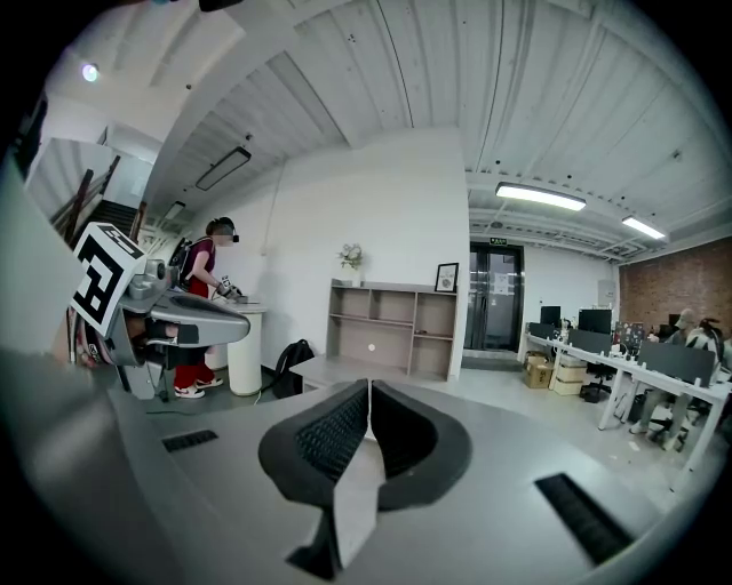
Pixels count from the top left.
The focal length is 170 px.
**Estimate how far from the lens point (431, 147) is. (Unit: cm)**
116.7 centimeters

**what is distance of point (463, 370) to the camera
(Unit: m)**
2.889 meters

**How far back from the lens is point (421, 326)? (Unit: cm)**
114.8 centimeters

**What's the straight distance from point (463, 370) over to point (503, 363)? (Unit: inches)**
38.9 inches

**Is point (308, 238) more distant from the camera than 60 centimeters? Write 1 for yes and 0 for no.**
1

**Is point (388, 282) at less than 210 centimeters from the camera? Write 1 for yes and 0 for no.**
1

